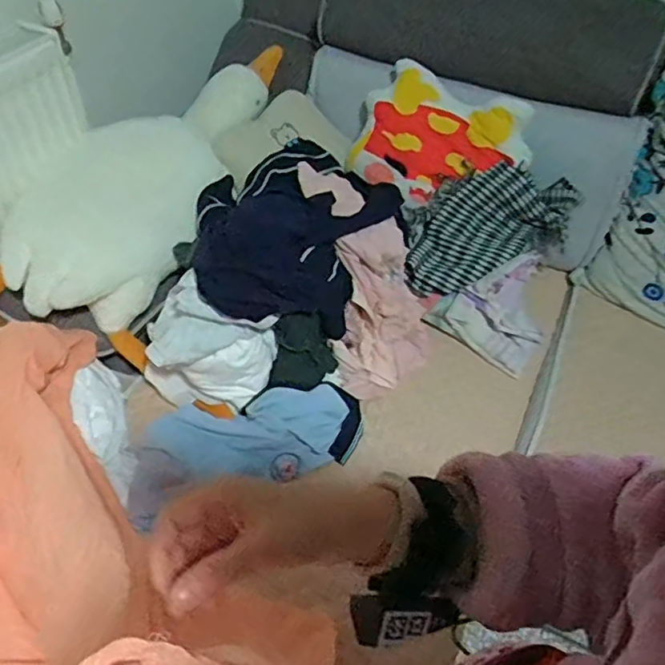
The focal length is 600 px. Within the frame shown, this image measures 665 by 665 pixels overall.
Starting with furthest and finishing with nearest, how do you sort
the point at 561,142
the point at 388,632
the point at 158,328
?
the point at 561,142, the point at 158,328, the point at 388,632

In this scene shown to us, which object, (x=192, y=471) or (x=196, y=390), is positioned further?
(x=196, y=390)

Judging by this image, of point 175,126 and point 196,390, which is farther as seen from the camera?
point 175,126

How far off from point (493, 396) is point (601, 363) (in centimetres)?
26.7

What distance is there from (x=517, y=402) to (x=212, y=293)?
2.188ft

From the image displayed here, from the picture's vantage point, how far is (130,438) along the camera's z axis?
1061 mm

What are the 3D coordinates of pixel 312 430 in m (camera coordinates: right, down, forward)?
(-0.035, 0.173, 1.059)

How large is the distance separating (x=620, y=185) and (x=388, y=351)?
2.097 feet

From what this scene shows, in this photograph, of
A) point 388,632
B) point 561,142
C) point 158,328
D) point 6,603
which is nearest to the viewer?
point 388,632

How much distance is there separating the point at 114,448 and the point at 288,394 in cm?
31.3

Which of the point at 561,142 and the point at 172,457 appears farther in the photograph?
the point at 561,142

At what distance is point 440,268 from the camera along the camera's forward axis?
4.164ft

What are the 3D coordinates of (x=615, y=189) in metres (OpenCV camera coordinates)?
(0.621, -0.314, 1.316)

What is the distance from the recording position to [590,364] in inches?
50.98

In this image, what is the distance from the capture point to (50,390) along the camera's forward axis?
0.968m

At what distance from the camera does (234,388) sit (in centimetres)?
105.2

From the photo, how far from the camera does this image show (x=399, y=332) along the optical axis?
48.26 inches

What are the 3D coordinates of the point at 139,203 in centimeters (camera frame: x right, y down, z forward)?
(-36.8, -24.6, 114.7)

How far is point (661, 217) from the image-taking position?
1.284 m

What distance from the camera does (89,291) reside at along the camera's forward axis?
1.084 metres

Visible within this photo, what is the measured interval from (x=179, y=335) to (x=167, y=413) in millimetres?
159

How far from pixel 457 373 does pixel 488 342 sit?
0.094 meters

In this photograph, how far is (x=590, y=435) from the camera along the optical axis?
4.170ft
